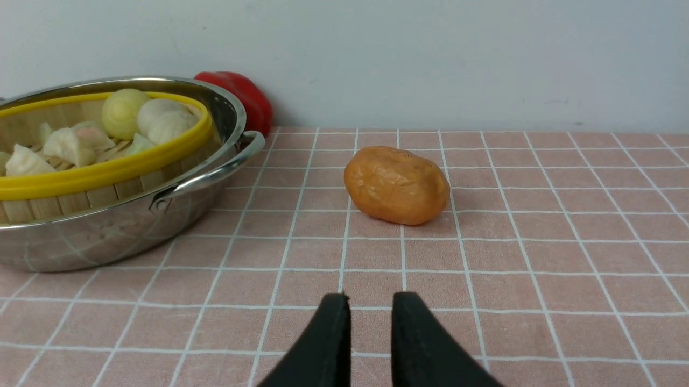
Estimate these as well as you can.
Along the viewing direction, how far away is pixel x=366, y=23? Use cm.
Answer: about 54.1 centimeters
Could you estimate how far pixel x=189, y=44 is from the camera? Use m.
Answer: about 0.574 meters
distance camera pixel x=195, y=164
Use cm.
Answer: about 39.9 centimeters
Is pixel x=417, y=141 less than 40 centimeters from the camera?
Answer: nope
